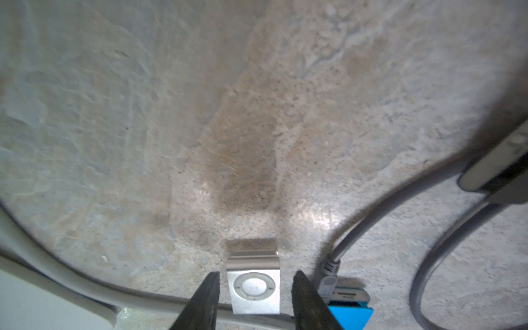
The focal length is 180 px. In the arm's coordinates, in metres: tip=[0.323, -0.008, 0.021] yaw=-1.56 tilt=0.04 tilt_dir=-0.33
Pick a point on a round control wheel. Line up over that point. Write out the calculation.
Round control wheel: at (253, 285)
Where the gripper would land: (256, 272)
Offset right in the image ≈ -0.001 m
Offset up in the image ≈ -0.010 m
Image right, in the arm's axes = (cos(yaw), sin(yaw)) = (cos(-1.56), sin(-1.56)) = (0.011, -1.000)
Image up, in the arm's axes = (-sin(yaw), cos(yaw)) = (1.000, 0.011)
Move = offset right * image right + offset up * image up = -0.001 * (0.011, -1.000) + (-0.010) * (1.000, 0.011) = (-0.010, 0.001) m
Target = tip + move = (0.323, -0.008) + (-0.010, 0.001) = (0.313, -0.007) m
Length of the move = sqrt((-0.010)^2 + 0.001^2) = 0.010 m
Lined up already (within 0.02 m)? 0.010 < 0.02, so yes
